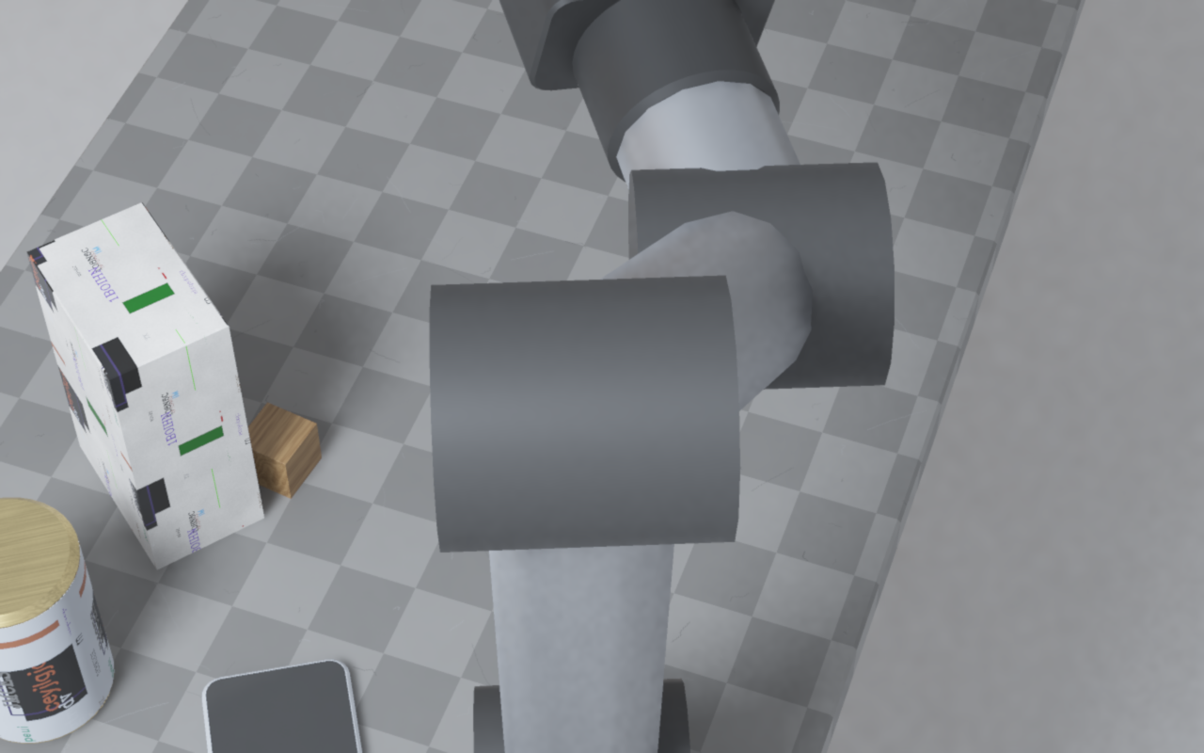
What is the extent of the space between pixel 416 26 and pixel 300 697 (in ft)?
1.616

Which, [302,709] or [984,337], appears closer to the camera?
[302,709]

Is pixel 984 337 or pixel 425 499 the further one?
pixel 984 337

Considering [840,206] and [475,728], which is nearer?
[840,206]

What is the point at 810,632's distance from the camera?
3.995 feet

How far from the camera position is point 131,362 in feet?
3.692

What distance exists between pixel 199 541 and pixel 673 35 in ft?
1.487

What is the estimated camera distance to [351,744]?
1.167 m

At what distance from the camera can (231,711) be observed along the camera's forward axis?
3.867ft

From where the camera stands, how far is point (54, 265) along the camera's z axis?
116.4 cm

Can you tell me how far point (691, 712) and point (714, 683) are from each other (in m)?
0.020

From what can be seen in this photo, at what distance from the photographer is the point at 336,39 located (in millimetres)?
1493

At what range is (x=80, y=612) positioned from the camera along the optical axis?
44.40 inches

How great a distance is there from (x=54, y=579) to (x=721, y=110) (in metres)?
0.406

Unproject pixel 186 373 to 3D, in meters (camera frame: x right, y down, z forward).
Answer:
(-0.198, -0.002, 1.147)

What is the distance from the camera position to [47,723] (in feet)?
3.809

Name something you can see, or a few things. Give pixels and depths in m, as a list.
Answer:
- block [283, 449]: 1.252 m

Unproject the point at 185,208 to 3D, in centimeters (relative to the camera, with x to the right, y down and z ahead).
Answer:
(-24.3, -9.8, 140.2)
